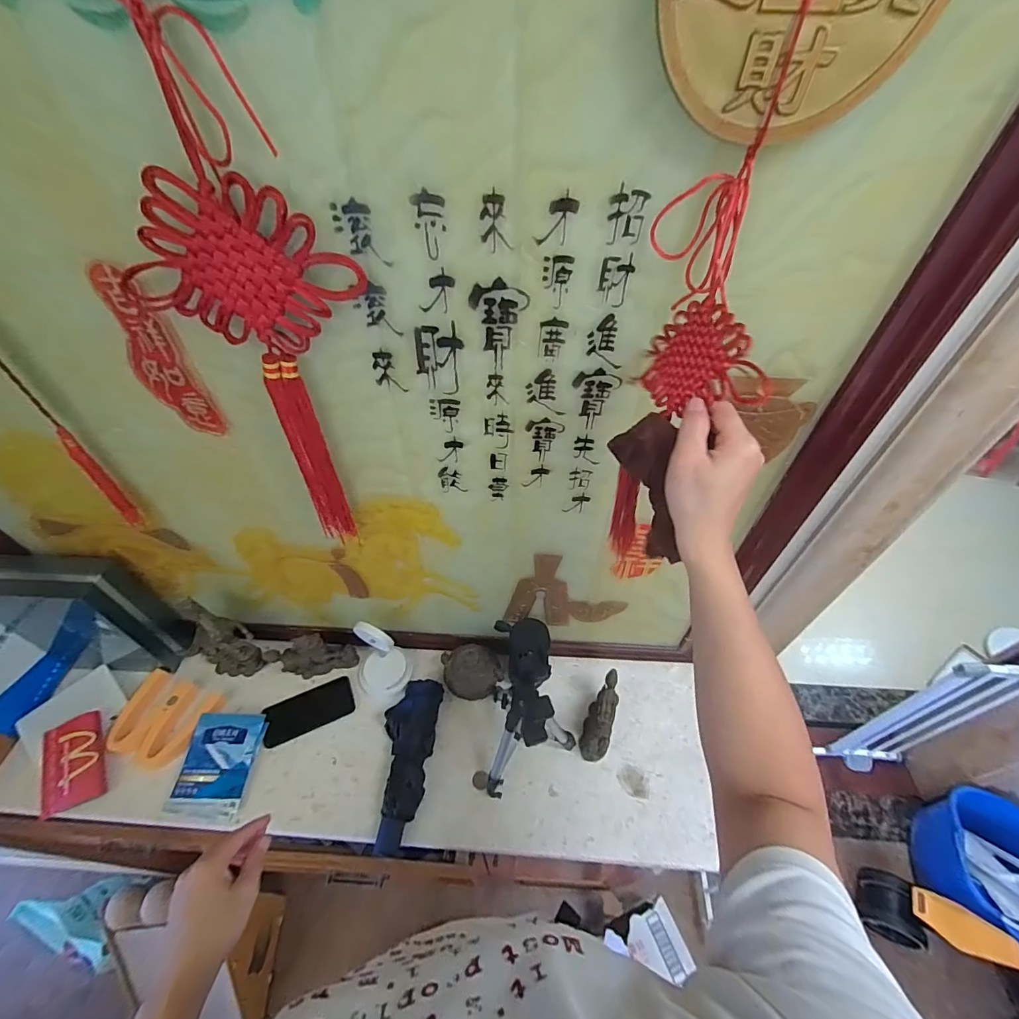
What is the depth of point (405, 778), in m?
0.747
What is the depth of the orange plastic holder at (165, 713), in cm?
82.5
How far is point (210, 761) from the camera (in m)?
0.750
